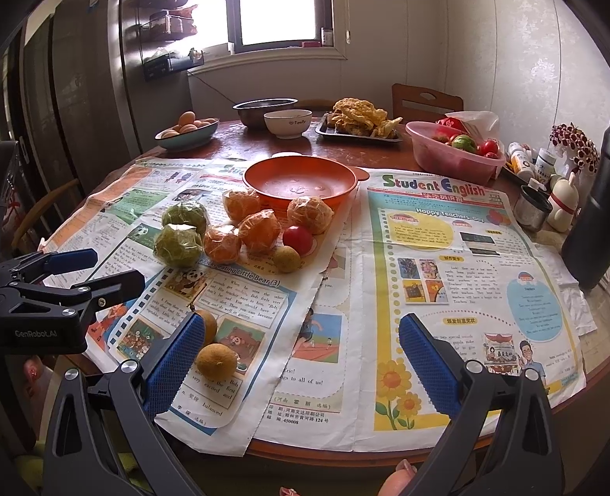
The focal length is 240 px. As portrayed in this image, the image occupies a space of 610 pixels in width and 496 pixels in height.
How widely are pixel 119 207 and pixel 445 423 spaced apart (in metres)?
0.500

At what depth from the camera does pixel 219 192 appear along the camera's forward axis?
329 millimetres

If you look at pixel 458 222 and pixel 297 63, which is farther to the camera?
pixel 297 63

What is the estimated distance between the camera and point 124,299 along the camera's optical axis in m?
0.116

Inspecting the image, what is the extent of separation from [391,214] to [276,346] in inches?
8.16

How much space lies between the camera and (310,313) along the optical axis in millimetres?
185

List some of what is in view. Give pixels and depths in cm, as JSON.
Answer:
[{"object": "pink basin", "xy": [453, 156], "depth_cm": 30.8}, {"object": "red tomato", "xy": [298, 238], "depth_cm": 22.1}, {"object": "small brown fruit", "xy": [217, 362], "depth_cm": 13.4}, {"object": "newspaper", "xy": [442, 266], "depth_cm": 21.6}, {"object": "empty orange bowl", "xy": [301, 184], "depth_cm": 33.7}]

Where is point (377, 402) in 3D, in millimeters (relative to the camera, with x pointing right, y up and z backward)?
(48, -101, -129)

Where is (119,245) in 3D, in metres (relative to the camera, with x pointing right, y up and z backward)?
(-0.243, 0.004, -0.247)

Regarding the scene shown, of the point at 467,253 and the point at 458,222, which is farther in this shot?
the point at 458,222

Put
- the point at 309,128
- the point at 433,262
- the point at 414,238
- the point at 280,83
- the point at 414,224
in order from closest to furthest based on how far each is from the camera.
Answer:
the point at 433,262
the point at 414,238
the point at 414,224
the point at 309,128
the point at 280,83

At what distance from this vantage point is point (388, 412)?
0.402ft

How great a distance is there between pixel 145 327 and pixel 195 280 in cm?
6.7

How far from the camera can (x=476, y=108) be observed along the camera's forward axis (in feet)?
2.657

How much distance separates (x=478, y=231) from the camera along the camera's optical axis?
0.255m

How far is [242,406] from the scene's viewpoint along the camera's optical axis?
129 millimetres

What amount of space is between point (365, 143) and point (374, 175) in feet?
0.624

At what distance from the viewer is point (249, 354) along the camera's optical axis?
6.20 inches
